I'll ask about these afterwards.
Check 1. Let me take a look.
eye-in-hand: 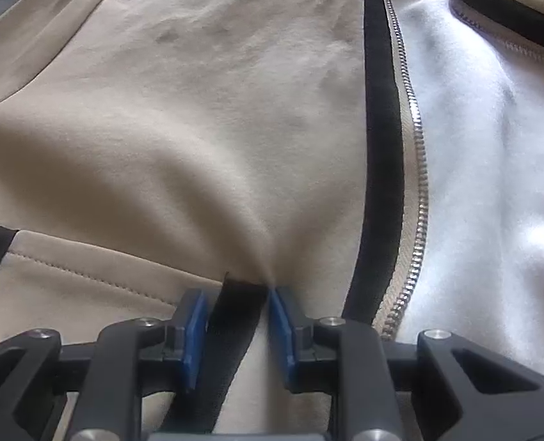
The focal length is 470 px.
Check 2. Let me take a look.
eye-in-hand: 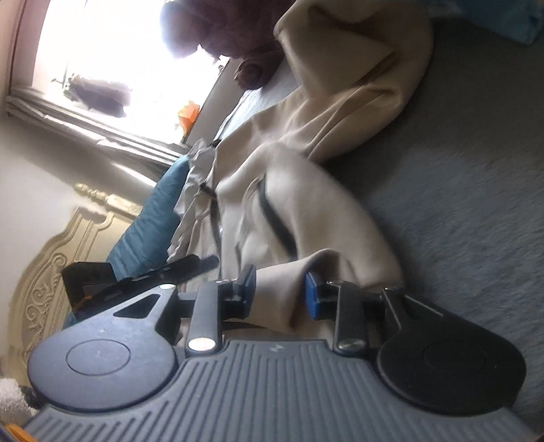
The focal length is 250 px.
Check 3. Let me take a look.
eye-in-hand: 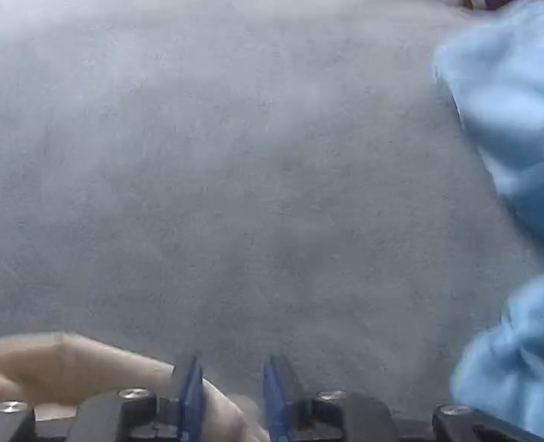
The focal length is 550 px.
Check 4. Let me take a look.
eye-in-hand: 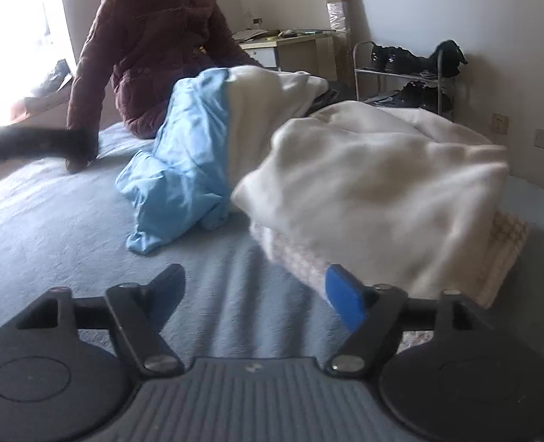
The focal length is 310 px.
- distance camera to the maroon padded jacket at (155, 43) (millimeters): 794
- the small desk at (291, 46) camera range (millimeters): 1288
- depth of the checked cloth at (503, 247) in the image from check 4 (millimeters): 259
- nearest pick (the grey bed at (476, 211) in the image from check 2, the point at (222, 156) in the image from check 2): grey bed at (476, 211) in the image from check 2
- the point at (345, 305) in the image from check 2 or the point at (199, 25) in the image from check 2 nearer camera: point at (345, 305) in the image from check 2
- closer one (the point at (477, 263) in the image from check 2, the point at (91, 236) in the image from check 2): point at (477, 263) in the image from check 2
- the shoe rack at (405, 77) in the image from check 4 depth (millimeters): 1093
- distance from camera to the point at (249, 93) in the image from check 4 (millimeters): 415
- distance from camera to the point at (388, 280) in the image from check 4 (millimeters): 210
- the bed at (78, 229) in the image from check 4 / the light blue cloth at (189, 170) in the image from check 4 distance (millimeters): 254
